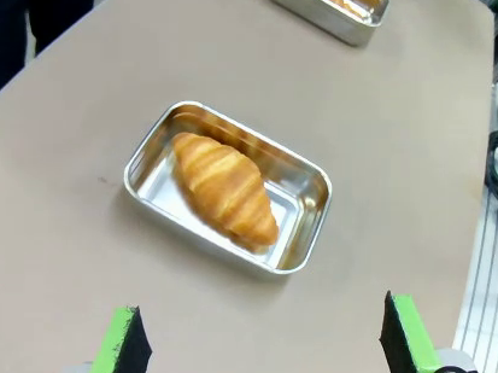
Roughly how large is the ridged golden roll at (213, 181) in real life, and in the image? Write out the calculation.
Physical size ≈ 12.7 cm
Opposite edges: (172, 154), (276, 223)
Size in pixels = √((276 − 172)² + (223 − 154)²) = 125 px
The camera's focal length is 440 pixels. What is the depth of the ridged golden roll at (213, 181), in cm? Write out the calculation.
Depth = focal length × physical size / size in pixels = 440 × 12.7 / 125 = 44.7 cm
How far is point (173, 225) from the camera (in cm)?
39.7
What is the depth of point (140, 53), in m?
0.517
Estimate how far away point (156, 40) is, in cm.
53.5
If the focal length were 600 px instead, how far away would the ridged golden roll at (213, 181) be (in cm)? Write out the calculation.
Depth = focal length × physical size / size in pixels = 600 × 12.7 / 125 = 61.0 cm
